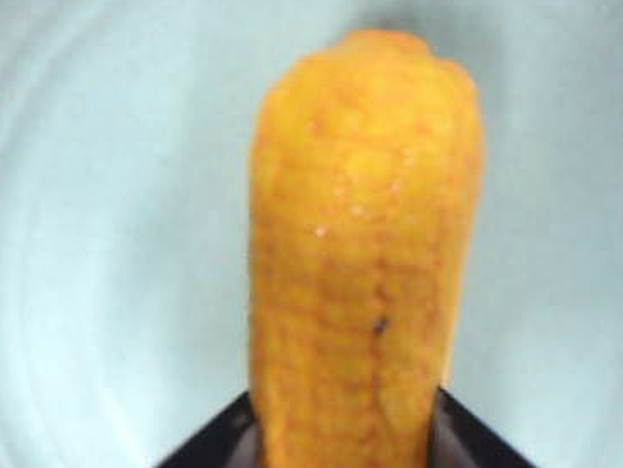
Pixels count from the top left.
> The corn at <366, 284> closer than 2.1 in to the lens? Return a boolean.
false
> How far apart, point to point, are the corn at <366, 284> and the plate at <43, 233> in inches?
around 2.9 in
> I'm trying to figure out if the spot at pixel <543, 67> or the spot at pixel <405, 241> is closer to the camera. Which?
the spot at pixel <405, 241>
> Determine the distance from the spot at pixel <354, 195> to the spot at pixel <405, 241>. Use inches.
around 0.4 in
> How much distance separates the camera from the plate at <43, 233> in inches?
around 6.0 in
> Would the spot at pixel <557, 120> be more than 2 in from the camera in this shot? Return a boolean.
true
